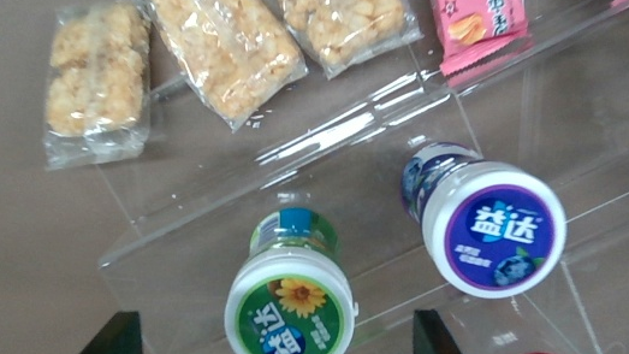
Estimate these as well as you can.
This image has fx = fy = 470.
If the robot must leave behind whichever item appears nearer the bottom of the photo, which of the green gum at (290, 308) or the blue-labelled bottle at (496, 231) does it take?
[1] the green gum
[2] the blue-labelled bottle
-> 2
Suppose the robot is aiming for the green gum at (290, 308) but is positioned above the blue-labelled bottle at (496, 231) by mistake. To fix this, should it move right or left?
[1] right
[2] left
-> 2
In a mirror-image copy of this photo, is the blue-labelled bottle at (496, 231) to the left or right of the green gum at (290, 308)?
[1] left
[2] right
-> 1
